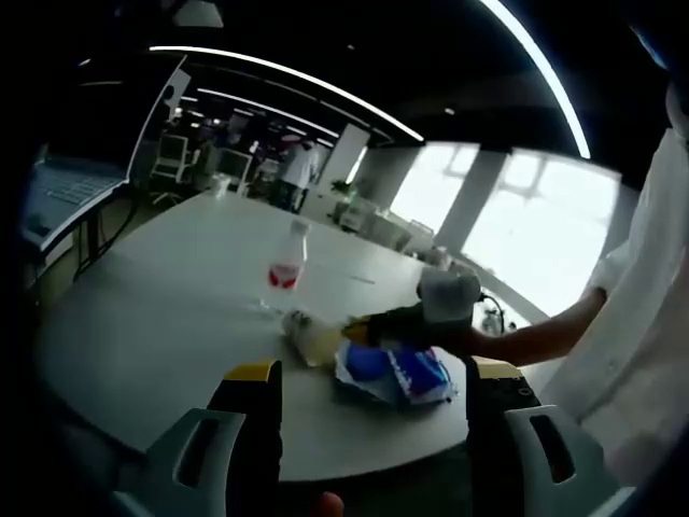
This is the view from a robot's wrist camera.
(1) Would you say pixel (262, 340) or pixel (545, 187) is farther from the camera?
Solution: pixel (545, 187)
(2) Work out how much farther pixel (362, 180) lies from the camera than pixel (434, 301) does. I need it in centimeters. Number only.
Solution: 564.7
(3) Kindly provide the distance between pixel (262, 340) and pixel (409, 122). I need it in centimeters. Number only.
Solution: 516.6
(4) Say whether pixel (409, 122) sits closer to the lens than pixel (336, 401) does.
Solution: No
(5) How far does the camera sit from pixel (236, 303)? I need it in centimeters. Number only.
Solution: 35.6
